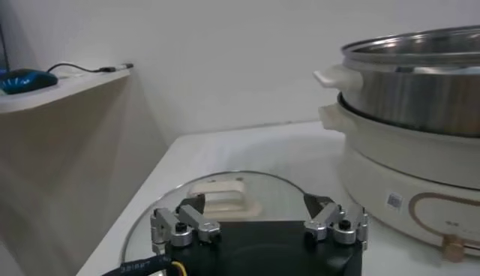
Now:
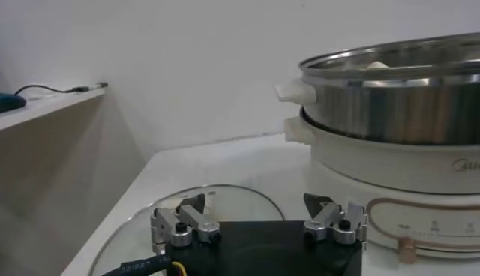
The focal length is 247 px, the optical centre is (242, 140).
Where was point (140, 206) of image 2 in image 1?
[168, 188]
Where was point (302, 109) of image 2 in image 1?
[340, 96]
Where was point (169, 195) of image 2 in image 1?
[197, 178]
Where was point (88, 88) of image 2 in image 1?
[114, 69]
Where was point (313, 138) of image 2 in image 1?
[354, 127]
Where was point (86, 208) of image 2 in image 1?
[108, 188]
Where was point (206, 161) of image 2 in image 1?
[230, 147]
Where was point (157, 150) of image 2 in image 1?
[180, 134]
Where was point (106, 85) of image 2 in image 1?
[132, 66]
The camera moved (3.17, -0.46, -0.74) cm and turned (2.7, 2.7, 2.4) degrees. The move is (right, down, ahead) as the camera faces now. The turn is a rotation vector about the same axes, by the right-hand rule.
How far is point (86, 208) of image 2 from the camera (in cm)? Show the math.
Match in image 1: (108, 188)
Lens distortion: small
With the camera's turn undone = (108, 188) rotated by (-2.7, -2.7, -2.4) degrees = (93, 208)
Disparity in x = 93 - 86 = 7 px, too small to triangulate
Depth ≈ 82.2 cm
